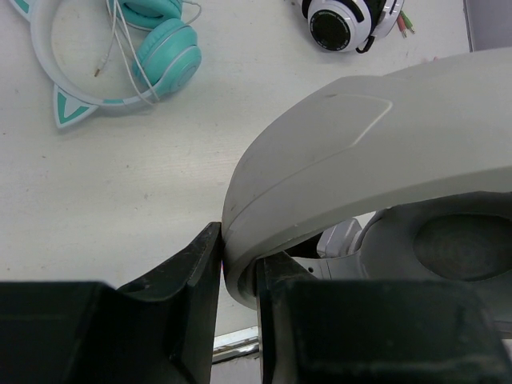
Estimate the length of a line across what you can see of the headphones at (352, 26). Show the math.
Physical size ≈ 12.2 cm
Edge pixels: (310, 26), (392, 26)
Size in the image = 392 - 310 = 82 px
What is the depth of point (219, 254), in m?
0.103
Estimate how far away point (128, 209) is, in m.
0.403
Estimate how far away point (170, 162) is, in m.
0.423
